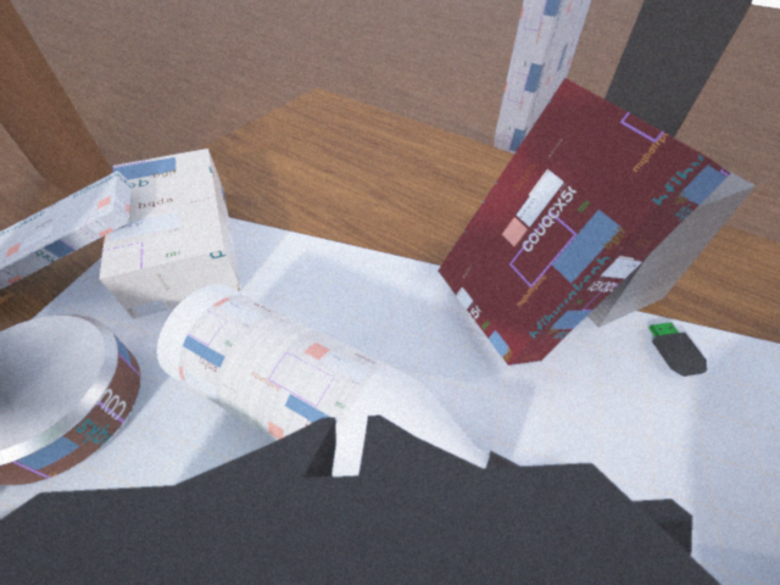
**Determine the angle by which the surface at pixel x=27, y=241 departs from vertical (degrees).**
72°

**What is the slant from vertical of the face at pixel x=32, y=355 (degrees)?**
90°

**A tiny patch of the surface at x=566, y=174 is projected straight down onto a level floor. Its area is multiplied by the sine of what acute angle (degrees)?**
28°

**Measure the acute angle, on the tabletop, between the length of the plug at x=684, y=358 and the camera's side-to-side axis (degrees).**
81°

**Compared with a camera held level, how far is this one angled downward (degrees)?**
50°

